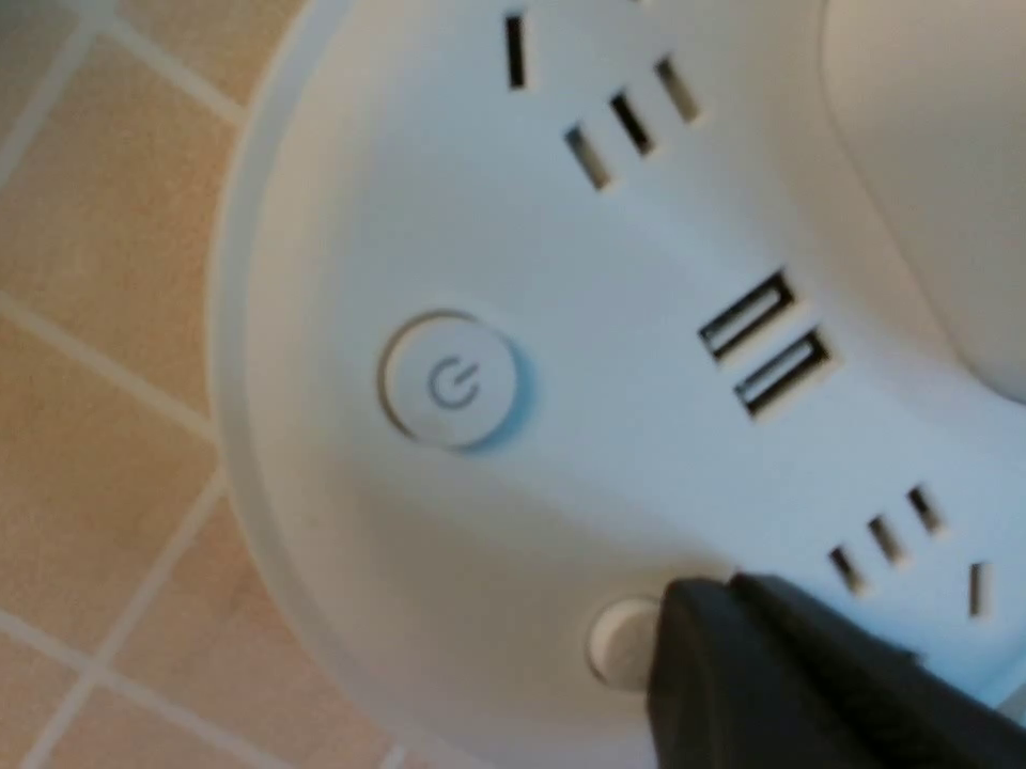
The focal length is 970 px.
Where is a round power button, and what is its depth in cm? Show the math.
Location: (450, 375)
Opposite edges: (383, 368), (515, 394)
Size in pixels = sqrt((515 - 383)^2 + (394 - 368)^2) = 135 px
Physical size: about 1.6 cm
Depth = focal length * physical size / size in pixels = 970 * 1.6 / 135 = 11.5 cm
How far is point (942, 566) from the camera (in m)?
0.128
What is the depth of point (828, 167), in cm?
11.5
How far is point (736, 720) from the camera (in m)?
0.086
